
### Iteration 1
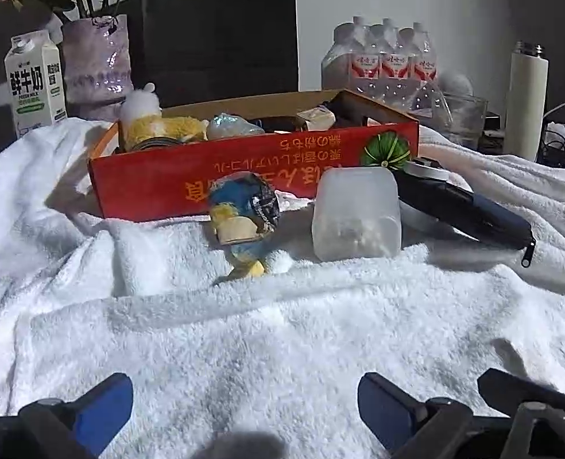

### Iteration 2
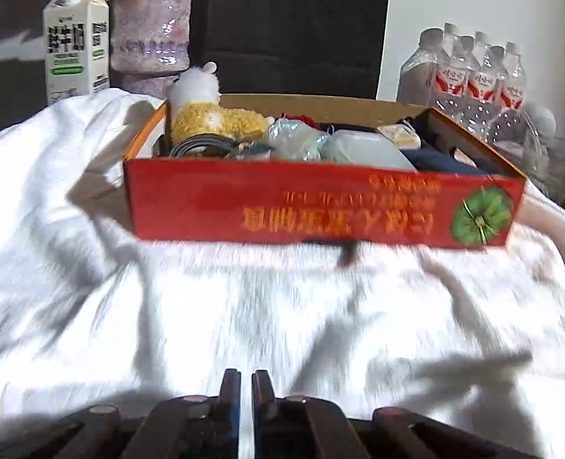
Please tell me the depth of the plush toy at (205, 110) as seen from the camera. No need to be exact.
0.42 meters.
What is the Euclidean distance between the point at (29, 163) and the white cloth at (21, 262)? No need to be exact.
0.12 meters.
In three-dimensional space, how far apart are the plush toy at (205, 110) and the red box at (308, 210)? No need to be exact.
0.18 meters.
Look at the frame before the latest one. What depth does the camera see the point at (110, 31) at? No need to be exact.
0.61 meters.
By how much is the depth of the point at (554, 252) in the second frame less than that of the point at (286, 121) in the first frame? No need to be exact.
0.23 meters.
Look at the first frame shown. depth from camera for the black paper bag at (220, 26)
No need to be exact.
0.65 meters.
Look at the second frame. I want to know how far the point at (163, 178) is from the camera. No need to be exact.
0.30 meters.
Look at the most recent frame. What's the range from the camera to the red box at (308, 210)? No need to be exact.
0.32 meters.
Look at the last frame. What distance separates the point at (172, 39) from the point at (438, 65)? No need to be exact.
0.43 meters.
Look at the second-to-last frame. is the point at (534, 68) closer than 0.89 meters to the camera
Yep.
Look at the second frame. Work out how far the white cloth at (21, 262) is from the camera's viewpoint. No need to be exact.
0.28 meters.
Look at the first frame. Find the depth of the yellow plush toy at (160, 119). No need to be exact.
0.51 meters.
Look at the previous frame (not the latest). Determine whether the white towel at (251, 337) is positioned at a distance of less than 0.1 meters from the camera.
Nope.
